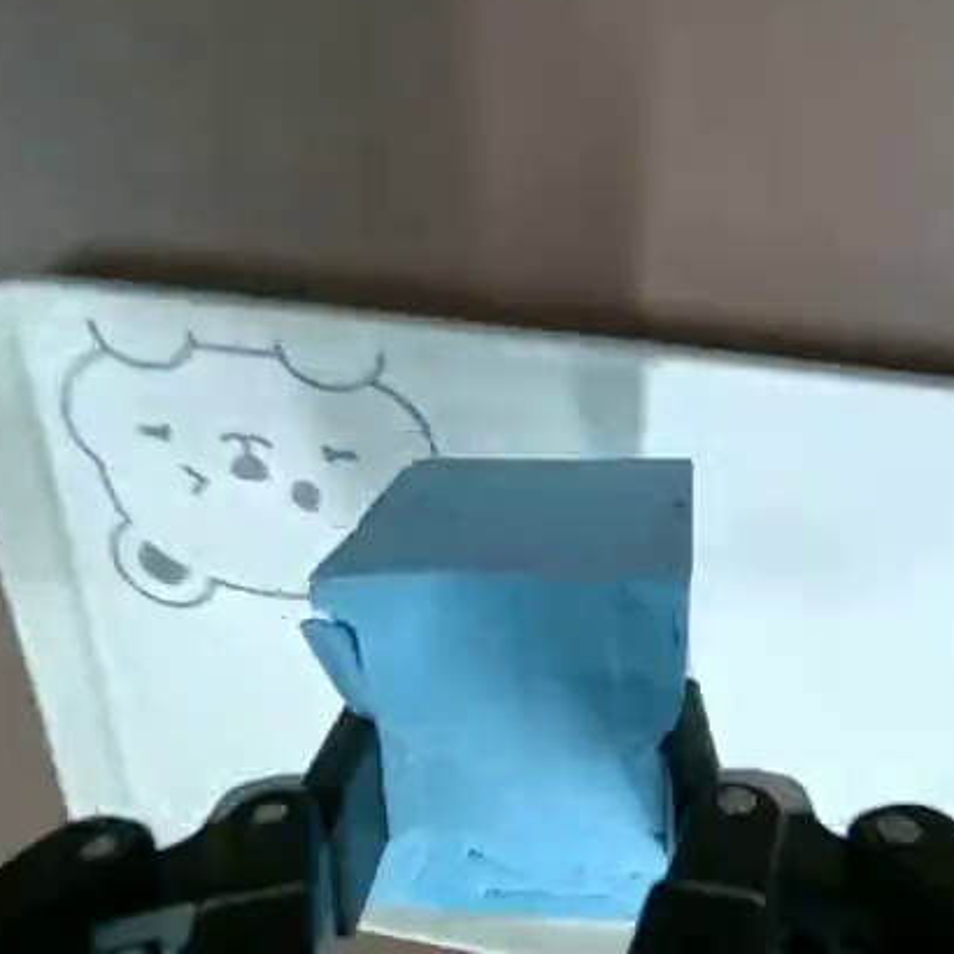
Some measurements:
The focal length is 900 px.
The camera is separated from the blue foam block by 5 in.
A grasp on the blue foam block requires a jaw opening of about 2 in.
